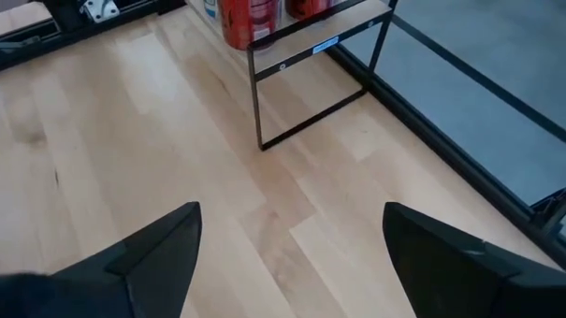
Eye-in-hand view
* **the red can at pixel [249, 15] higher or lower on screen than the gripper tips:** higher
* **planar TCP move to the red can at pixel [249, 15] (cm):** left by 2.8, then up by 9.2
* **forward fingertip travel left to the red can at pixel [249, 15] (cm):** 23.1
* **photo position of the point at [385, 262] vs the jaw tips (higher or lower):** lower
